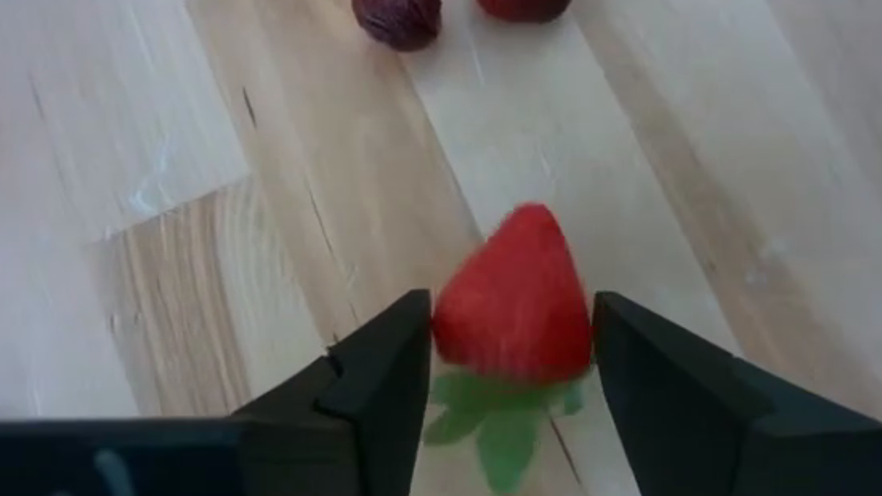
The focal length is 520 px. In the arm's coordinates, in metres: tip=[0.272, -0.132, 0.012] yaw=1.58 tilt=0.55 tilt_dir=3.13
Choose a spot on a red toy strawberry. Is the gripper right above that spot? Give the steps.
Red toy strawberry: at (513, 310)
Spot straight below the gripper: (514, 312)
Error right in the picture ≈ -0.001 m
Error up in the picture ≈ 0.000 m
Picture right, in the arm's axes = (cos(yaw), sin(yaw)) = (cos(1.58), sin(1.58)) = (-0.009, 1.000)
Picture up, in the arm's axes = (-sin(yaw), cos(yaw)) = (-1.000, -0.009)
Move = error right × picture right + error up × picture up = -0.001 × (-0.009, 1.000) + 0.000 × (-1.000, -0.009) = (0.000, -0.001) m
Target = tip + move = (0.272, -0.132) + (0.000, -0.001) = (0.272, -0.133) m
Distance to move = √(0.000² + (-0.001)²) = 0.001 m
Lined up (within 0.02 m)? 0.001 < 0.02, so yes
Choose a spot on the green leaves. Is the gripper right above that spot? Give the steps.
Green leaves: at (502, 426)
Spot straight below the gripper: (514, 312)
Error right in the picture ≈ -0.001 m
Error up in the picture ≈ -0.025 m
Picture right, in the arm's axes = (cos(yaw), sin(yaw)) = (cos(1.58), sin(1.58)) = (-0.009, 1.000)
Picture up, in the arm's axes = (-sin(yaw), cos(yaw)) = (-1.000, -0.009)
Move = error right × picture right + error up × picture up = -0.001 × (-0.009, 1.000) + (-0.025) × (-1.000, -0.009) = (0.025, -0.001) m
Target = tip + move = (0.272, -0.132) + (0.025, -0.001) = (0.297, -0.133) m
Distance to move = √(0.025² + (-0.001)²) = 0.025 m
Lined up (within 0.02 m)? 0.025 ≥ 0.02, so no
